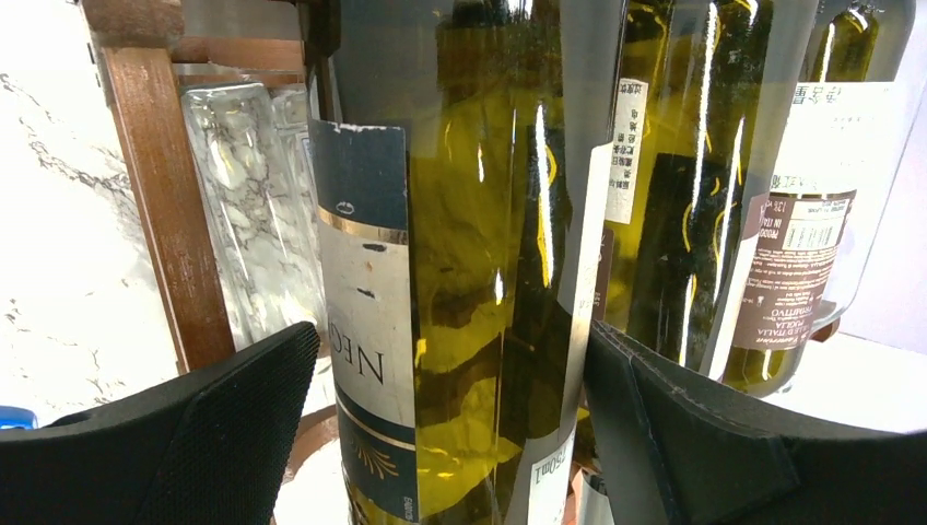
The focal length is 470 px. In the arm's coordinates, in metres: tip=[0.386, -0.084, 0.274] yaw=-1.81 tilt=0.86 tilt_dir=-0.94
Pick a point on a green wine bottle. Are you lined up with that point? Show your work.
Green wine bottle: pixel (713, 54)
Where the gripper would land if it went straight down: (444, 327)
Offset right in the image ≈ 0.066 m
Offset up in the image ≈ 0.082 m
Image right, in the arm's axes = (cos(yaw), sin(yaw)) = (cos(-1.81), sin(-1.81)) = (-0.237, -0.972)
Image up, in the arm's axes = (-sin(yaw), cos(yaw)) = (0.972, -0.237)
Move = offset right · image right + offset up · image up = 0.066 · (-0.237, -0.972) + 0.082 · (0.972, -0.237) = (0.064, -0.084) m
New position = tip + move = (0.386, -0.084) + (0.064, -0.084) = (0.450, -0.168) m
Length of the move = √(0.064² + (-0.084)²) = 0.106 m
Lined up (within 0.02 m)? 0.106 ≥ 0.02, so no
